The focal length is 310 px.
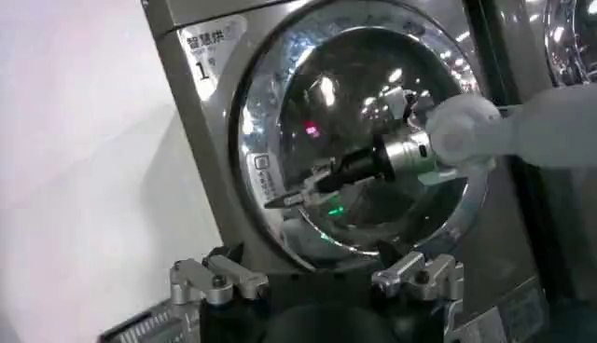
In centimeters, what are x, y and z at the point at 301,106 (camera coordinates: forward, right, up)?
(60.5, 0.5, 13.5)

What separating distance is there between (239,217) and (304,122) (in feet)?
0.73

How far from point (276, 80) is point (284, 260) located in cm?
34.2

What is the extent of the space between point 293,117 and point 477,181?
0.39 metres

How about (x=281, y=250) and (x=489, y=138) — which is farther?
(x=281, y=250)

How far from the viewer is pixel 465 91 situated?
624mm

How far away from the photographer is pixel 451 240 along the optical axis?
0.62 meters

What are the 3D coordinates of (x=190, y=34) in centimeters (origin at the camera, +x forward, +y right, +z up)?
(55.9, -19.8, 25.9)

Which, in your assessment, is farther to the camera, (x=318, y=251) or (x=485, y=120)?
(x=318, y=251)

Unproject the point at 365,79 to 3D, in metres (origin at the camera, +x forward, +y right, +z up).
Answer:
(0.624, 0.134, 0.195)

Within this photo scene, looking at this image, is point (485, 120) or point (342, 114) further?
point (342, 114)

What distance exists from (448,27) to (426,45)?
0.13 m

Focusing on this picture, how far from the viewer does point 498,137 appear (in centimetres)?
38.3

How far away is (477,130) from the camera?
39.8 centimetres

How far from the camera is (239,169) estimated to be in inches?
22.15

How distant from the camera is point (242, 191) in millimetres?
568

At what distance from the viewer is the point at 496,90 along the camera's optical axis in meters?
0.74

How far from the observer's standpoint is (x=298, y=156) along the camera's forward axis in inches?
23.72

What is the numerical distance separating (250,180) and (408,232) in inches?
13.18

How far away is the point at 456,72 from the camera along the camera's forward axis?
0.62 metres

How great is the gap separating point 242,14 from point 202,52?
0.11 metres
